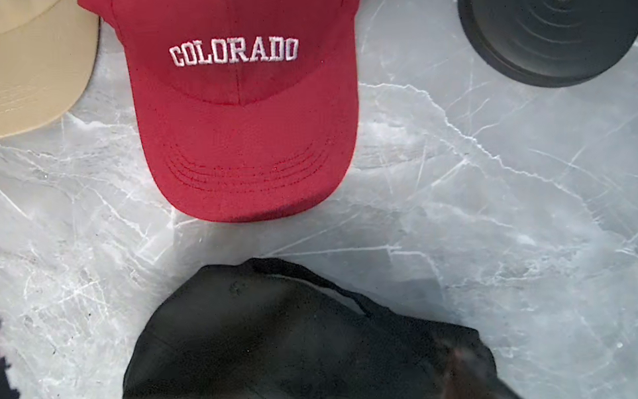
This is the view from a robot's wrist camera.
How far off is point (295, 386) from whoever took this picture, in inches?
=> 8.4 inches
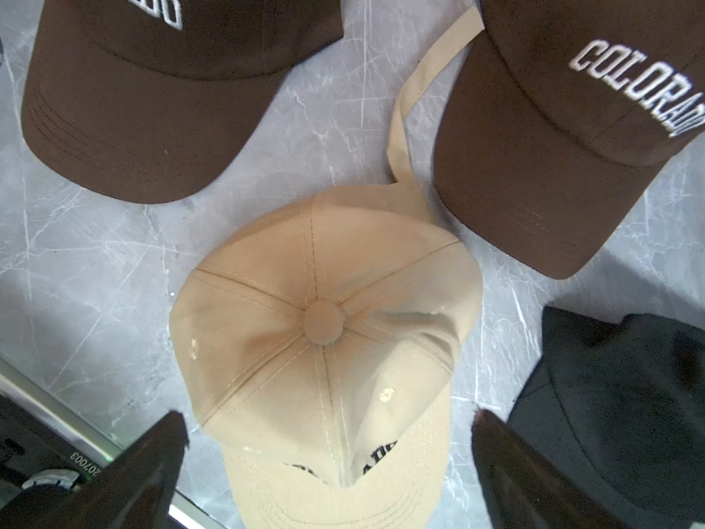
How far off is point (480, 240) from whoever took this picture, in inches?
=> 9.4 inches
